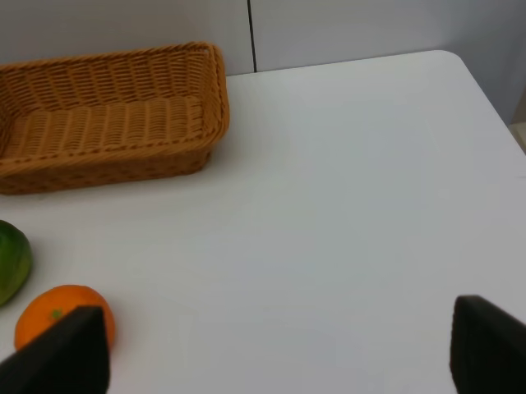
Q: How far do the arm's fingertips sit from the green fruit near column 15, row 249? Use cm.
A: Around 38.1 cm, I'd say.
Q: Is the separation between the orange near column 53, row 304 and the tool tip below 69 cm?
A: Yep
